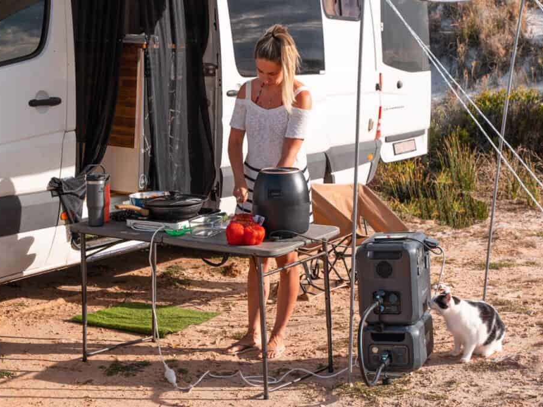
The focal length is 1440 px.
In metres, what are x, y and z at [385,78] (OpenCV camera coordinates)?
(0.95, -1.05, 11.99)

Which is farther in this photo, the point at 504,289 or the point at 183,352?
the point at 504,289

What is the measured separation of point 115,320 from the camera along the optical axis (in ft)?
28.7

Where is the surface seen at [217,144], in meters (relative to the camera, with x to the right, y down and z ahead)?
(-0.35, -0.39, 9.33)

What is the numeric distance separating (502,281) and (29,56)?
4.04 m

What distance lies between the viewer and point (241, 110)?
7.57 m

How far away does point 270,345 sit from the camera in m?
7.67

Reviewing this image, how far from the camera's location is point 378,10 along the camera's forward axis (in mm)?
11877

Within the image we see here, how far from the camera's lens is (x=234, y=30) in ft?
30.8

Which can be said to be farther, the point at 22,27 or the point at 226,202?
the point at 226,202

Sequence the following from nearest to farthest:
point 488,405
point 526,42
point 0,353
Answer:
point 488,405, point 0,353, point 526,42

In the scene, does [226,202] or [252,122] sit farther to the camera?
[226,202]

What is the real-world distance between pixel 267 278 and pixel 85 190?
233 centimetres

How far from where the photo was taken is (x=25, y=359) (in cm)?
774

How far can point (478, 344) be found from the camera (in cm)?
746

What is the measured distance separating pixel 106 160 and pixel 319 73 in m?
1.94

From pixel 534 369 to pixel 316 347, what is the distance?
128cm

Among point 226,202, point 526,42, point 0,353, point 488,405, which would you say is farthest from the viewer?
point 526,42

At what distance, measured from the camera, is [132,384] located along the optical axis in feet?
23.7

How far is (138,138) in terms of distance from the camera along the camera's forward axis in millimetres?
9285

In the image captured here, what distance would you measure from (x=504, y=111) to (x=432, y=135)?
891cm

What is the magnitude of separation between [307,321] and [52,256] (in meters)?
1.65

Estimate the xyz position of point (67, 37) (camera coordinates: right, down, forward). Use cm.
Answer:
(-115, -93, 804)
